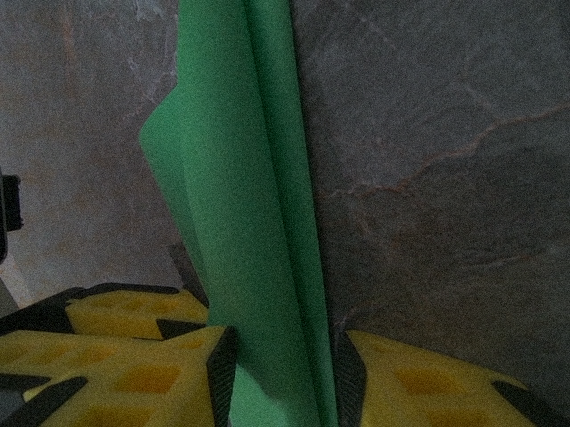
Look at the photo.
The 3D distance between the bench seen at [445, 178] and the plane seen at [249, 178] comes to 4.0 centimeters.
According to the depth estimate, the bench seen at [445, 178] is 6.1 centimeters from the camera.
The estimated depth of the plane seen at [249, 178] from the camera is 7.7 centimeters.
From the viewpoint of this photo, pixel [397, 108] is 6.2 centimeters away.
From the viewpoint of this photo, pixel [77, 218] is 22.5 centimeters away.
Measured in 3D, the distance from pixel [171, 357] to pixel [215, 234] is 2.8 centimeters.
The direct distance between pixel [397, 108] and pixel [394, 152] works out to 0.8 centimeters.
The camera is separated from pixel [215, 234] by 8.1 centimeters.
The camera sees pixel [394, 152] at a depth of 6.5 centimeters.
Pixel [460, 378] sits 6.4 centimeters from the camera.
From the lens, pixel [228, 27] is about 7.0 centimeters away.
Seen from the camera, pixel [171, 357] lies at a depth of 7.2 centimeters.
